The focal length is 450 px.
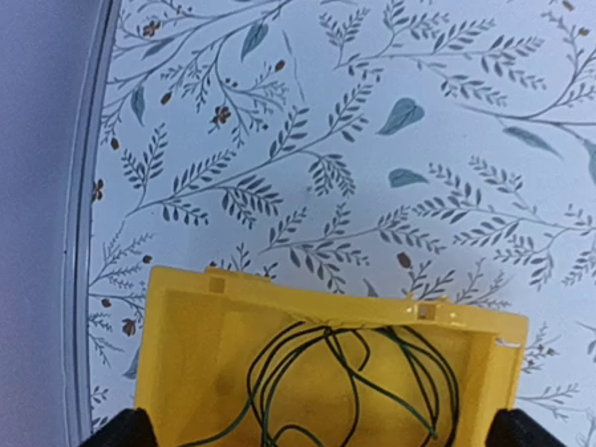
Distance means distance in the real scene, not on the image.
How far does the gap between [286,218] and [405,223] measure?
7.1 centimetres

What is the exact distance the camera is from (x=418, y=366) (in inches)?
9.36

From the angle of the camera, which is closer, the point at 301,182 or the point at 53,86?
the point at 301,182

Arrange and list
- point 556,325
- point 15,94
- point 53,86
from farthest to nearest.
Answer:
point 53,86 > point 15,94 > point 556,325

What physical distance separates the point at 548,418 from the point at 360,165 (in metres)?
0.189

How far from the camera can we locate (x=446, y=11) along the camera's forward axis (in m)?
0.271

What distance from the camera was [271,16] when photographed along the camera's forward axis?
11.73 inches

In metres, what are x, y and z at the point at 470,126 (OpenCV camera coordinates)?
(0.104, -0.058, 0.255)

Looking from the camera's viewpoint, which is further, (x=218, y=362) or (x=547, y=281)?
(x=218, y=362)

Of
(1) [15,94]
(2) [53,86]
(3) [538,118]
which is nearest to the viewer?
(3) [538,118]

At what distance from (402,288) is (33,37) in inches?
13.51

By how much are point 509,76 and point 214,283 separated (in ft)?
0.708

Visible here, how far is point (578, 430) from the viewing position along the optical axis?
21.1 centimetres

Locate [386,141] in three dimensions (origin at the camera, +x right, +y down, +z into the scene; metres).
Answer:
(0.053, -0.049, 0.265)

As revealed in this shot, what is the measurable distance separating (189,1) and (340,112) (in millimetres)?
158

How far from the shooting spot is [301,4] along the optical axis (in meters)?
0.294

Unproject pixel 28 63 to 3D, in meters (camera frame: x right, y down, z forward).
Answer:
(-0.221, -0.128, 0.309)

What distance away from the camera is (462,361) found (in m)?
0.232

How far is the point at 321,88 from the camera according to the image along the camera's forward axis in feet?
0.918

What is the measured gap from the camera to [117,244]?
0.293 meters

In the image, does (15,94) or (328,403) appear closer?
(328,403)

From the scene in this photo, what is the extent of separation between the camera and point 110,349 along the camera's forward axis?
0.282 m

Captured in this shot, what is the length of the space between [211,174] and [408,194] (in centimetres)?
12.4
